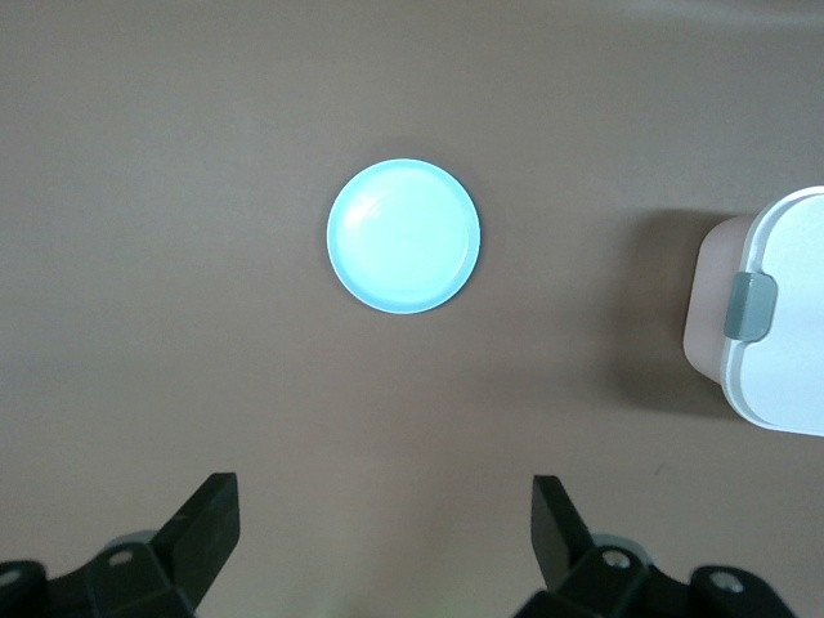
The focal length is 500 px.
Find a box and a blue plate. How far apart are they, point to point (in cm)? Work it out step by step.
Box: at (771, 316), depth ≈ 47.0 cm
Blue plate: at (403, 236), depth ≈ 61.6 cm
Difference in the image plane ≈ 36.7 cm
Depth difference = 61.6 − 47.0 = 14.6 cm
Distance = √(difference in the image plane² + depth difference²) = √(36.7² + 14.6²) = 39.5 cm
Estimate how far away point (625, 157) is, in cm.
60.4
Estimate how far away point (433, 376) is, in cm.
64.8
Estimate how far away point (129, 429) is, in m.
0.668
